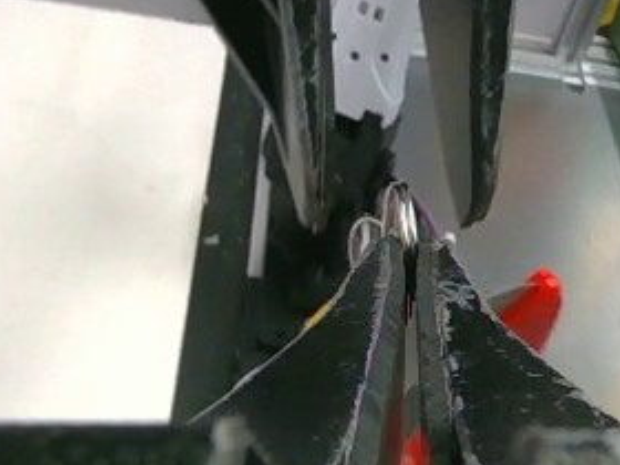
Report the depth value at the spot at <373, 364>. 0.096 metres.
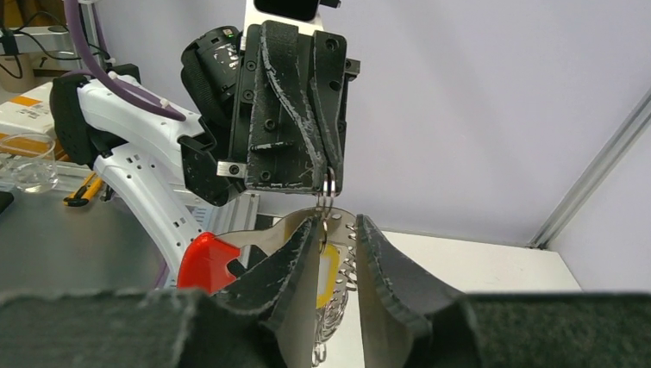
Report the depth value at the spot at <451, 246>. 0.834 metres.
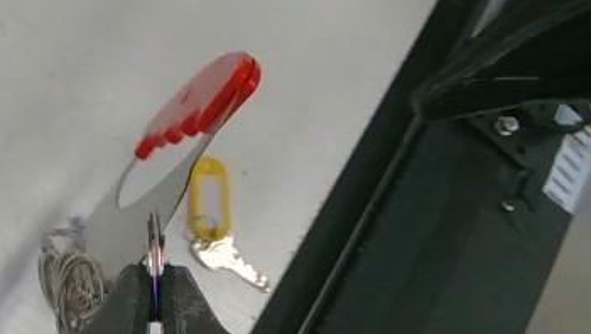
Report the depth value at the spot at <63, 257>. 0.363 metres.
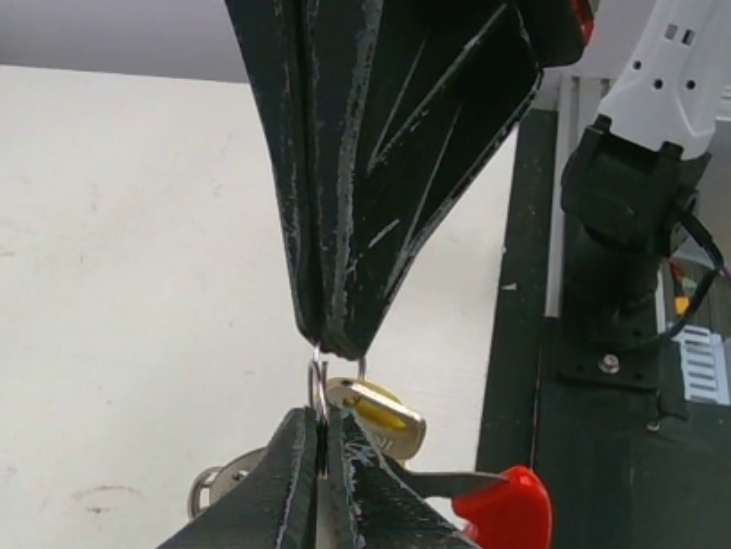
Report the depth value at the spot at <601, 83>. 0.806 metres.
